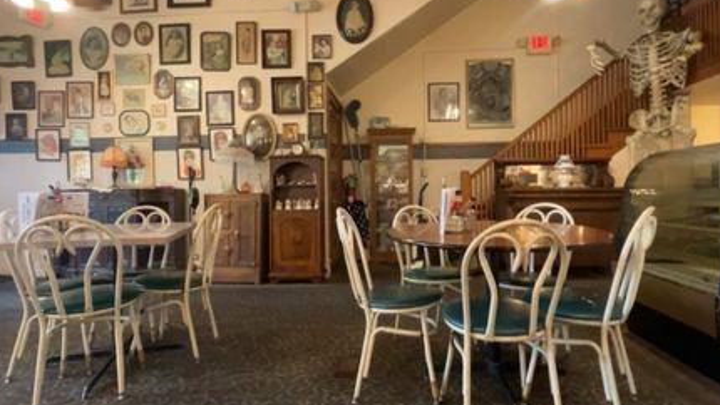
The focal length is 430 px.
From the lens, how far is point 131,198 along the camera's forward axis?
5.20 meters

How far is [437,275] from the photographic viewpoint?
120 inches

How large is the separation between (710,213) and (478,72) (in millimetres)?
4552

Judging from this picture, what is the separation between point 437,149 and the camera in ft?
22.2

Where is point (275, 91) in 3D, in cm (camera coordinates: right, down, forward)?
(-104, -139, 542)

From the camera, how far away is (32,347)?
325 cm

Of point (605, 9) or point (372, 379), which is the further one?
point (605, 9)

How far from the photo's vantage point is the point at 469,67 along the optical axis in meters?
6.70

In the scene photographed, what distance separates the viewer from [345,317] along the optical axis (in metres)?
3.80

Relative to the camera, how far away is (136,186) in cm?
559

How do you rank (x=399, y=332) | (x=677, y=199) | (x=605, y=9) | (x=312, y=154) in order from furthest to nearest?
(x=605, y=9)
(x=312, y=154)
(x=677, y=199)
(x=399, y=332)

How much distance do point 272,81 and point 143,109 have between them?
169 centimetres

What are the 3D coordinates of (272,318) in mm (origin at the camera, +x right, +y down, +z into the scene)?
(-751, 1002, 3826)

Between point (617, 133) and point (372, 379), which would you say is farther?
point (617, 133)

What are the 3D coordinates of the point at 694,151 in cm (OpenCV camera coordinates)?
(229, -35, 285)

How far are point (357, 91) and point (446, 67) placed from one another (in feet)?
4.76

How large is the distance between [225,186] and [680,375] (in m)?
4.86

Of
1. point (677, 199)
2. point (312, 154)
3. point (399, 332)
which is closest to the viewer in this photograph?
point (399, 332)

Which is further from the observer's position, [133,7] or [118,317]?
[133,7]

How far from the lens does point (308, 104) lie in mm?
5406

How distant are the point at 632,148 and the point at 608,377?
14.3 ft

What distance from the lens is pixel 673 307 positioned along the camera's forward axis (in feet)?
9.06

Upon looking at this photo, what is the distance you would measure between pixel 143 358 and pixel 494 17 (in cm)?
647
